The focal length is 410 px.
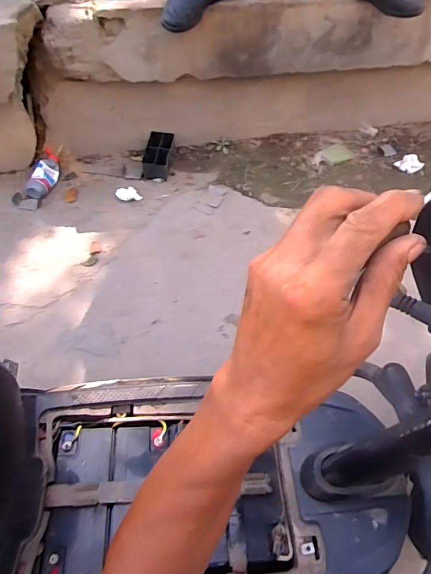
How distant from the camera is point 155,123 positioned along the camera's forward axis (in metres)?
1.495

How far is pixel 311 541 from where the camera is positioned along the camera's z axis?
523 mm

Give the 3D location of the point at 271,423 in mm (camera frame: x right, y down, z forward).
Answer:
(33, 82, 246)

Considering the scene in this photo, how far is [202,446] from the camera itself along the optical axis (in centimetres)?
27.7

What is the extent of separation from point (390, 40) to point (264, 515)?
1.405m

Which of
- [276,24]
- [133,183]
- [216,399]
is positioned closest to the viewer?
[216,399]

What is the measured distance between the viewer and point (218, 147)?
159.8 cm

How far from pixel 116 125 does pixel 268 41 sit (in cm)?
58.3

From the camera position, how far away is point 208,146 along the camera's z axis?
1.611m

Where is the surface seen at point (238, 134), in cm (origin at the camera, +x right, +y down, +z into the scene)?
(9.0, -61.4, 165.9)

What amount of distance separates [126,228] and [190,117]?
1.728 ft

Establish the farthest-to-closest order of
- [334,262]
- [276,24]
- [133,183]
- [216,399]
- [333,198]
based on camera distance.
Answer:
[133,183]
[276,24]
[216,399]
[333,198]
[334,262]

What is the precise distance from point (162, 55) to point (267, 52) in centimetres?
33.8

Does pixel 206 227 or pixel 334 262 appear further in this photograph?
pixel 206 227

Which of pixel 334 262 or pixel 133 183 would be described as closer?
pixel 334 262

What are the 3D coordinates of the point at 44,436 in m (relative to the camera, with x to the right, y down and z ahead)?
(-0.230, 0.201, 0.556)

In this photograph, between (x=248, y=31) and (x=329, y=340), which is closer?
(x=329, y=340)

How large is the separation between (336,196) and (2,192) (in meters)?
1.413

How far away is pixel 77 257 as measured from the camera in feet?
4.062

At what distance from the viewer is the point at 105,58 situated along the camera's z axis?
50.25 inches

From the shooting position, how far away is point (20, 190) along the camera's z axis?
55.50 inches

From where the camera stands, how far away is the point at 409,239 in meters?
0.228

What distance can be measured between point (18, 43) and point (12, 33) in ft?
0.146
